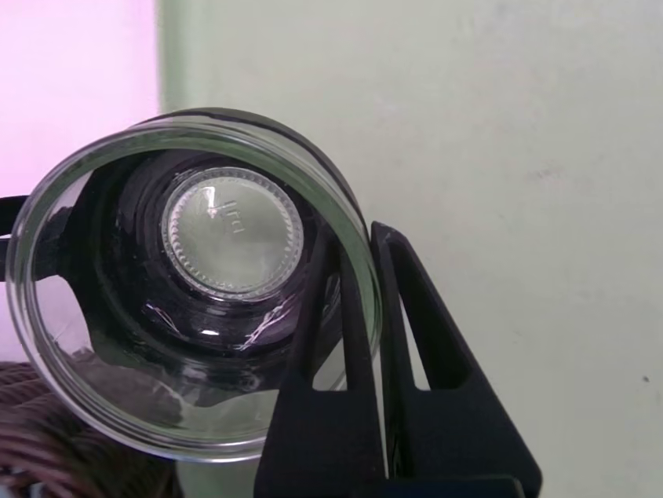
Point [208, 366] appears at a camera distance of 12 centimetres.
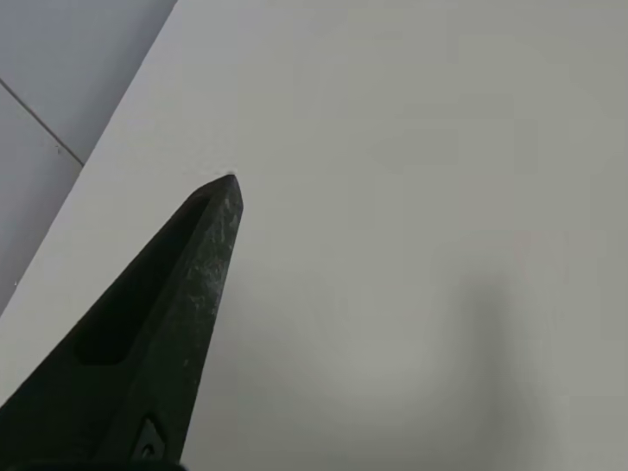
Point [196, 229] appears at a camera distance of 11 centimetres.
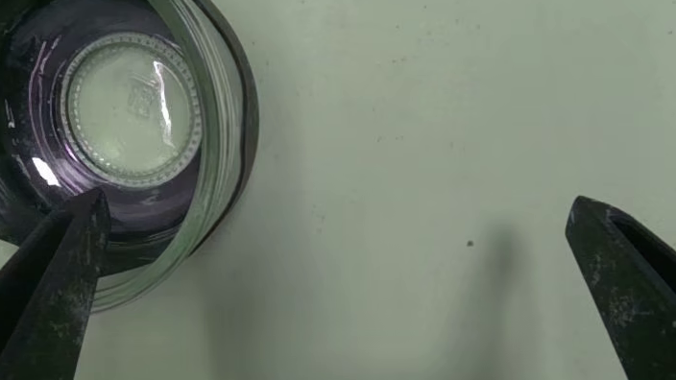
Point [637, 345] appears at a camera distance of 10 centimetres.
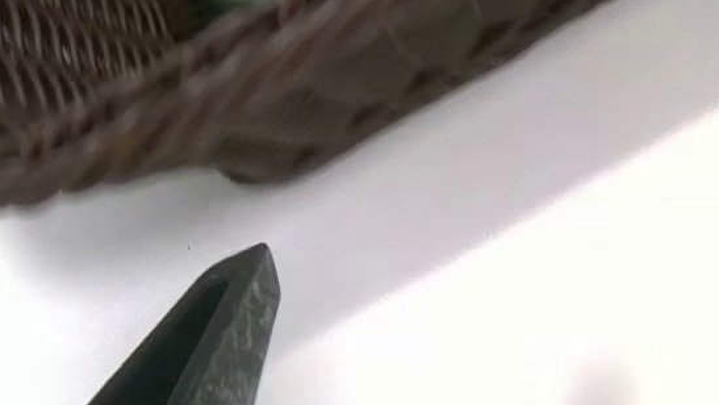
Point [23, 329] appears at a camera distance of 31 centimetres.
